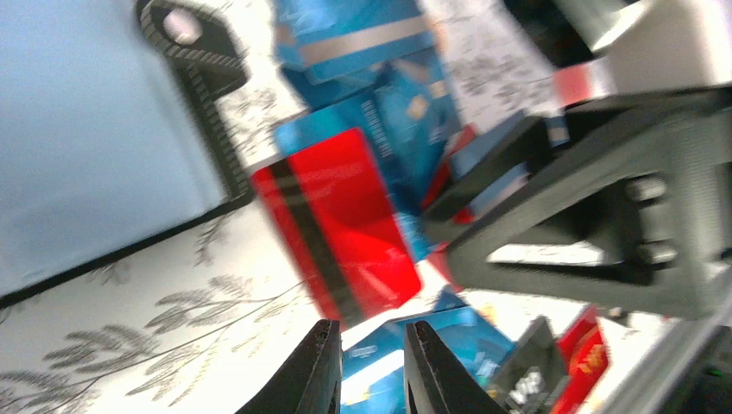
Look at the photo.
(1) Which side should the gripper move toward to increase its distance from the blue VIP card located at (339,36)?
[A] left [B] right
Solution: B
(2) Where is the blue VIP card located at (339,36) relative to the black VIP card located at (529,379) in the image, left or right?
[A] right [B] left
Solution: B
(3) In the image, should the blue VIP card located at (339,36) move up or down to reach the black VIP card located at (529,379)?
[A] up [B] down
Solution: B
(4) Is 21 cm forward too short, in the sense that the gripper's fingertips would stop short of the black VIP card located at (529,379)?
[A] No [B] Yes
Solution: A
